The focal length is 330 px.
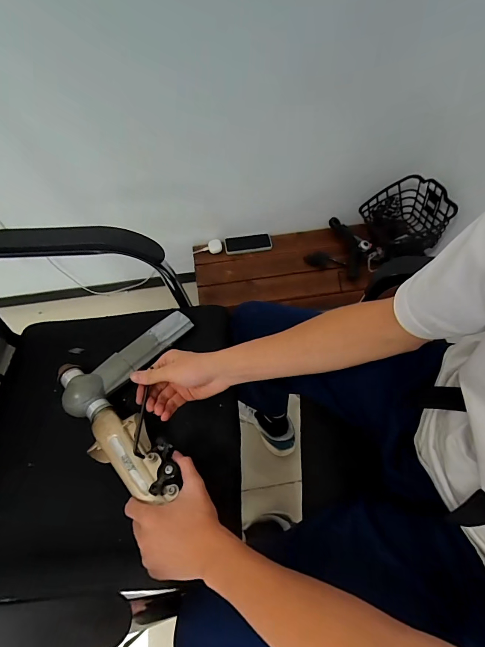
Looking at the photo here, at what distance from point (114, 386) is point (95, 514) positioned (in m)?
0.193

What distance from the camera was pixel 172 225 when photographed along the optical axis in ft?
3.581

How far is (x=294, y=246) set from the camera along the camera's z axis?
3.960ft

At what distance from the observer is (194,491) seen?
1.355 feet

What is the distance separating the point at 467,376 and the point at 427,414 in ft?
0.419

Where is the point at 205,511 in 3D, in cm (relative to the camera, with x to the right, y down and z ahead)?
(-4.5, 22.4, 39.8)

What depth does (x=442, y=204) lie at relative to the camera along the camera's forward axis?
3.273ft

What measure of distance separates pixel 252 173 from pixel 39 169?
558mm

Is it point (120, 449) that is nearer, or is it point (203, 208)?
point (120, 449)

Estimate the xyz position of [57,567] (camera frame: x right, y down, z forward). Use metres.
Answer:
(-0.263, 0.347, 0.475)

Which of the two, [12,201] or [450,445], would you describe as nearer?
[450,445]

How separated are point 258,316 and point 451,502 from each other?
404 millimetres

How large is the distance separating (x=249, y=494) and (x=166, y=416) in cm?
60.2

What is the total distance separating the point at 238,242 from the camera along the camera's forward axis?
119.6cm

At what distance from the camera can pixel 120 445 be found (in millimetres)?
470

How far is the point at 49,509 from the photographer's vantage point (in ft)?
1.649

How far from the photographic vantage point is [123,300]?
4.338 feet

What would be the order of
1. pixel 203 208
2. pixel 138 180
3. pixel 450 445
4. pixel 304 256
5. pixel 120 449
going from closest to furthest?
pixel 450 445 < pixel 120 449 < pixel 138 180 < pixel 203 208 < pixel 304 256

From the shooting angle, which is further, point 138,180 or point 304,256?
point 304,256

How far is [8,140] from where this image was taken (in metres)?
0.798

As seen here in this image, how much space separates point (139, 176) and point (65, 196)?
0.253m

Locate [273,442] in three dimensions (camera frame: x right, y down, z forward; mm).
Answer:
(87, 329, 924)

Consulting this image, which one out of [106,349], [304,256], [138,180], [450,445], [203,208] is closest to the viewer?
[450,445]
